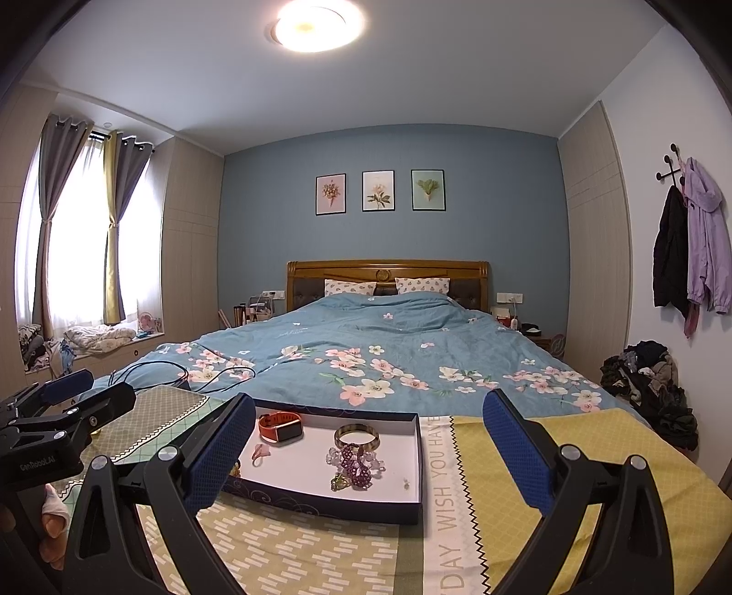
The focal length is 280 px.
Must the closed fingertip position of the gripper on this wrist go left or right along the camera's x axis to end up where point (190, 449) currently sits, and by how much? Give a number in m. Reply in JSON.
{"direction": "left", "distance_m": 0.052}

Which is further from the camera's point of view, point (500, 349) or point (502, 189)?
point (502, 189)

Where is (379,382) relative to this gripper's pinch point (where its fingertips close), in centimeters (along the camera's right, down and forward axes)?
(2.9, 13.9, 60.7)

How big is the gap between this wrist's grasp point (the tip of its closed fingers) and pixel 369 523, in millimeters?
181

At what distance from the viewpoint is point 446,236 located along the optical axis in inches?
91.70

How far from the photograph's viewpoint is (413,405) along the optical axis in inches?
24.36

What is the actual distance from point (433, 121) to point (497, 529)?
2889 millimetres

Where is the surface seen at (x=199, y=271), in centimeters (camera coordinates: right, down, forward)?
(-174.1, -47.3, 251.1)

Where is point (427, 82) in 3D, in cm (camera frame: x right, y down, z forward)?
(45.2, -175.5, 152.0)

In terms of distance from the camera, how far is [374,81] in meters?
1.559

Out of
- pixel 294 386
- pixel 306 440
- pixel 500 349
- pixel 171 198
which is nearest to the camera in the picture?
pixel 306 440

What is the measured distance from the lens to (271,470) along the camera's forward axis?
0.287 meters

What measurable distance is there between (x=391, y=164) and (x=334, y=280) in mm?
1214

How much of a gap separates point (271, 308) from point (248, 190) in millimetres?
1317

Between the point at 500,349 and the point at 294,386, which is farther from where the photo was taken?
the point at 500,349

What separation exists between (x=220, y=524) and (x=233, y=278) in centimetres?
296.5

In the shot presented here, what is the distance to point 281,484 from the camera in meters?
0.265

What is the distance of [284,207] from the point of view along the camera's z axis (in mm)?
2569

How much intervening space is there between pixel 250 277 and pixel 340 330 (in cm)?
188.3

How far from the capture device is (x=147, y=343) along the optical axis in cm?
186.4

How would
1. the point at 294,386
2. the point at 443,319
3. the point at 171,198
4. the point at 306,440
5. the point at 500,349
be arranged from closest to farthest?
1. the point at 306,440
2. the point at 294,386
3. the point at 500,349
4. the point at 443,319
5. the point at 171,198

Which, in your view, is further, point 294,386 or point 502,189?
point 502,189

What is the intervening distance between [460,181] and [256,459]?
8.456 ft

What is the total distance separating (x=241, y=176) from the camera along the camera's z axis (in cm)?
261.9

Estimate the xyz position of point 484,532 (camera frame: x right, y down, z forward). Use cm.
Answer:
(10.9, 20.0, 18.7)

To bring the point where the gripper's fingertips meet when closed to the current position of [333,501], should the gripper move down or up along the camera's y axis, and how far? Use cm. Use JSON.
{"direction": "down", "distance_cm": 13.1}

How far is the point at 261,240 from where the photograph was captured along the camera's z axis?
2.662 m
